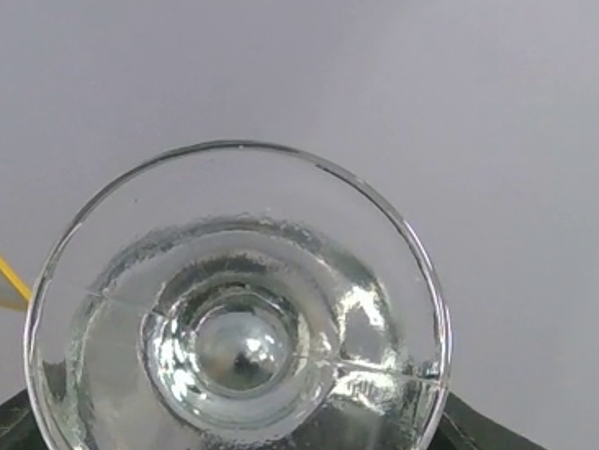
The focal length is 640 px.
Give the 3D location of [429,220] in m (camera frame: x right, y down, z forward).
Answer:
(0.137, -0.004, 0.691)

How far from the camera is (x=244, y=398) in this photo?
0.293ft

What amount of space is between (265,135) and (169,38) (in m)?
0.134

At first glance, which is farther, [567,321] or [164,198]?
[567,321]

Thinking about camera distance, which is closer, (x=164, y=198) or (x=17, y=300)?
(x=164, y=198)

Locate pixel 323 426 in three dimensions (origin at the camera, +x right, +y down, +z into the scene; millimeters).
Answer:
(3, 28, 88)

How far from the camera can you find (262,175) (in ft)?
0.316

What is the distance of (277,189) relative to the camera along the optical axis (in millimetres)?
96

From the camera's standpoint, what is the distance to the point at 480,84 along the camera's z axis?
26.53 inches

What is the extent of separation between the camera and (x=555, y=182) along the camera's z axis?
693mm

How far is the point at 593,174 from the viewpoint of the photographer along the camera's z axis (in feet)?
2.277

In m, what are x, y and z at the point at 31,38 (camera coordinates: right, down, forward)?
(-0.267, -0.185, 0.647)

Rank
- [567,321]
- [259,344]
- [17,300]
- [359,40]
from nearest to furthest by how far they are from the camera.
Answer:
[259,344] < [17,300] < [359,40] < [567,321]

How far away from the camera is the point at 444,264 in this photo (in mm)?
698

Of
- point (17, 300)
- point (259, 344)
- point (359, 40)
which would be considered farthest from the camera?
point (359, 40)

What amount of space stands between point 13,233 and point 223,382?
0.643 meters

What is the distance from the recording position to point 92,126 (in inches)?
25.98

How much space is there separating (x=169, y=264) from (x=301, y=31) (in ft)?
1.967

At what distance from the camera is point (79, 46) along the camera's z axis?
0.651 m

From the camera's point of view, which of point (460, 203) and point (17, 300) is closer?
point (17, 300)

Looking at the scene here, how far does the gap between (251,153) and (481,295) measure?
2.129 feet

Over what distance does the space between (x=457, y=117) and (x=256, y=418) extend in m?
0.626

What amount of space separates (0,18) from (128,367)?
2.154 ft
